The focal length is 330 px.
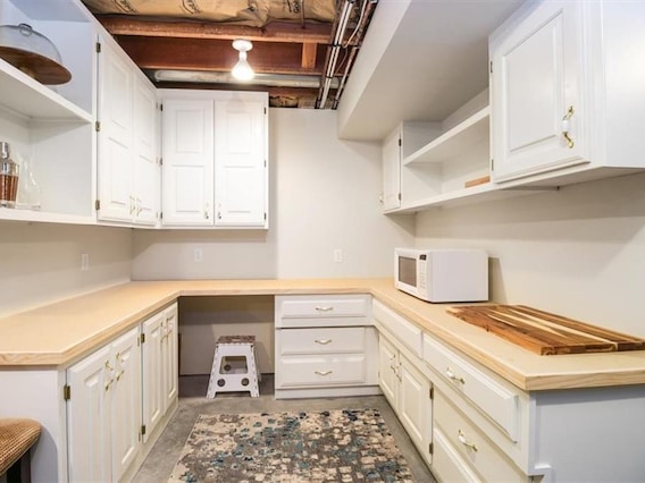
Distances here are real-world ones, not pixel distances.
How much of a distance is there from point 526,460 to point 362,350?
164 centimetres

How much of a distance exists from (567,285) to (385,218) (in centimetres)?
182

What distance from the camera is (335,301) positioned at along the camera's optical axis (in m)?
2.52

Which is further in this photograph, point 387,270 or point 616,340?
point 387,270

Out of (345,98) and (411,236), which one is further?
(411,236)

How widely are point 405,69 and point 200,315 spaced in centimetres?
257

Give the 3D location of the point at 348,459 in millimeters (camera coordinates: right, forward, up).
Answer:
(142, 1875, -1240)

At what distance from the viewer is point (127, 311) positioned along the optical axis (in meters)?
1.65

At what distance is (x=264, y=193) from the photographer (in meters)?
2.73

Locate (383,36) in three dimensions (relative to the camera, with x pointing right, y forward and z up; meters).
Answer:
(0.30, 1.64, 1.01)

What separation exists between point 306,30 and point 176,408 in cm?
276

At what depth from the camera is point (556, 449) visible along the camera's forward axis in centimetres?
97

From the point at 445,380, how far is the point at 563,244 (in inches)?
31.8

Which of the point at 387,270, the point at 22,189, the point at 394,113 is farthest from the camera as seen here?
the point at 387,270

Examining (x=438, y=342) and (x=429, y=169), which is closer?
(x=438, y=342)

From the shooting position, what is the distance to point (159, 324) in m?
2.00

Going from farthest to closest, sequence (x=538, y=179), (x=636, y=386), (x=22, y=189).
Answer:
(x=22, y=189), (x=538, y=179), (x=636, y=386)

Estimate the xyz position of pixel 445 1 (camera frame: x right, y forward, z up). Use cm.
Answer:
(47, 127, 92)

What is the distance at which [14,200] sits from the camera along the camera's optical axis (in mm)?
1253

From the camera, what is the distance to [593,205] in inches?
53.9

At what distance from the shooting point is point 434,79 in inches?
75.6

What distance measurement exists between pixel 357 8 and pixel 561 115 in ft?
4.30

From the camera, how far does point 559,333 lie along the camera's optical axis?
4.04ft
